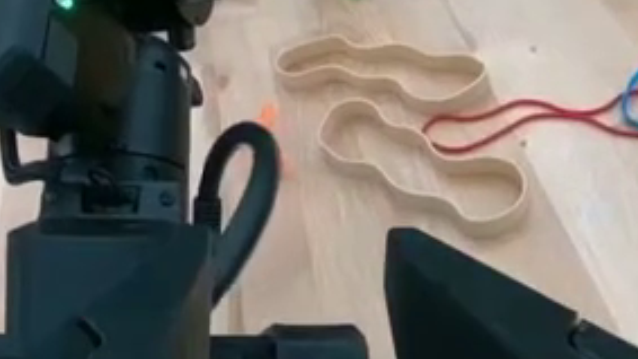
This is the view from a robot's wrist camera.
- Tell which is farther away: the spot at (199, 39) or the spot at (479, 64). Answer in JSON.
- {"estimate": "spot at (199, 39)"}
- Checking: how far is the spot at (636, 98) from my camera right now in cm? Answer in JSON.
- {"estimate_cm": 46.1}
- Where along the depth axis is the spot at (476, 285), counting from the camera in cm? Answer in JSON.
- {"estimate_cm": 8.7}
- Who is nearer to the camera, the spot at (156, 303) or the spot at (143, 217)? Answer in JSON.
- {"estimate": "spot at (156, 303)"}
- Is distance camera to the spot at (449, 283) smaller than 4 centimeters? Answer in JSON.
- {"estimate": false}
